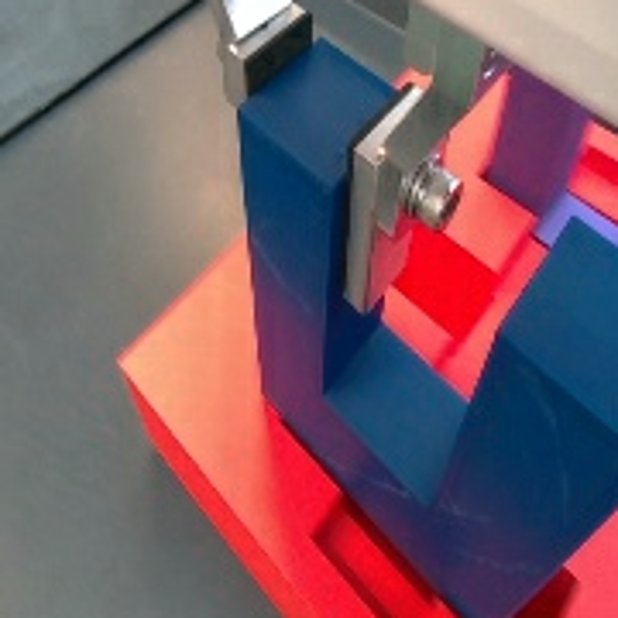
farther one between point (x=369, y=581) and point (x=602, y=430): point (x=369, y=581)
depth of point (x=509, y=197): 25.6 cm
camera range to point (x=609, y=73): 6.6 cm
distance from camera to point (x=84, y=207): 33.3 cm
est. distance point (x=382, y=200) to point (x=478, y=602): 10.0 cm
